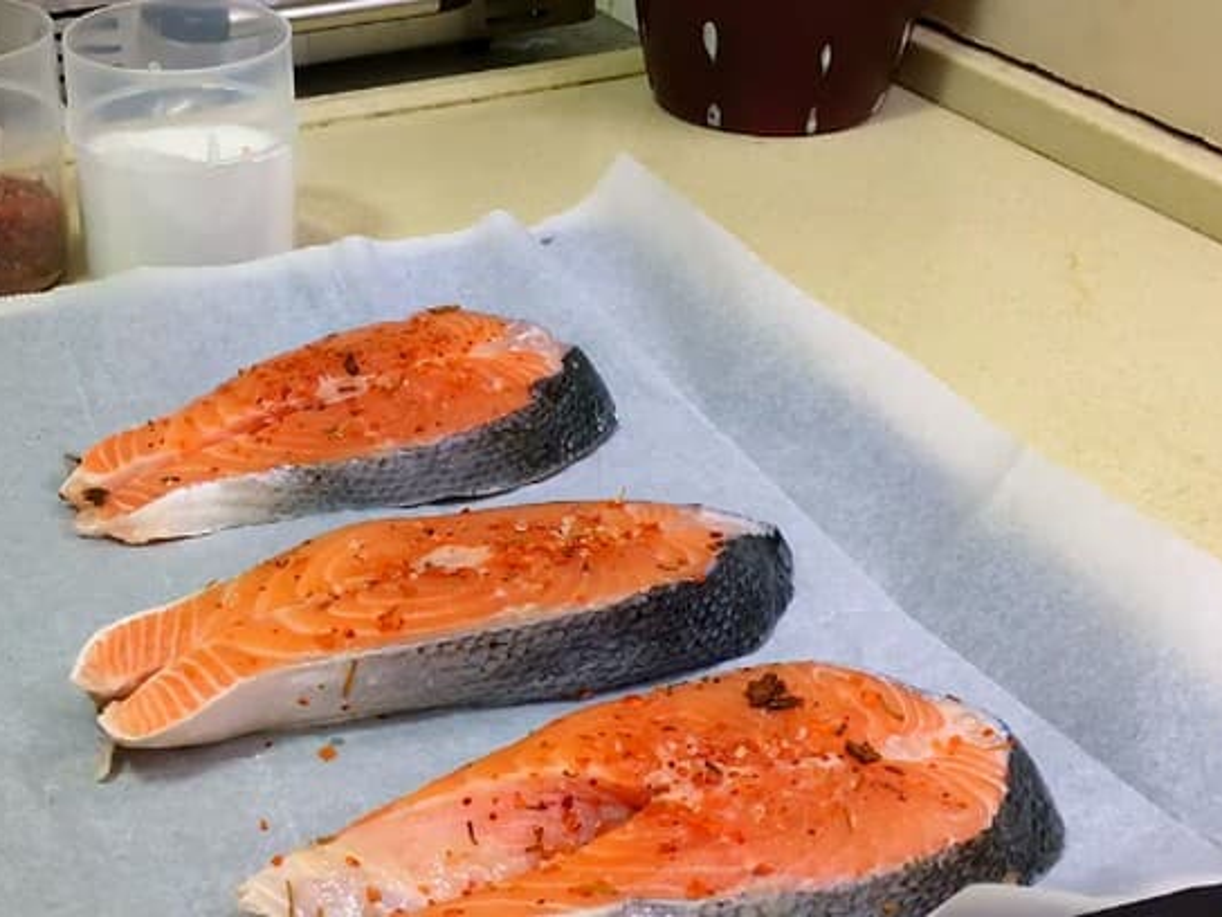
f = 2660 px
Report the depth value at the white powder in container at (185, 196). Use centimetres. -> 76.4 centimetres
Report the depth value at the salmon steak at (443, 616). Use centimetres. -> 62.2 centimetres
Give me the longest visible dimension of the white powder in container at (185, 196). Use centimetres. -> 6.1 centimetres
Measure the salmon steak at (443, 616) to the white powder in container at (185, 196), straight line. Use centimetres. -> 19.6 centimetres
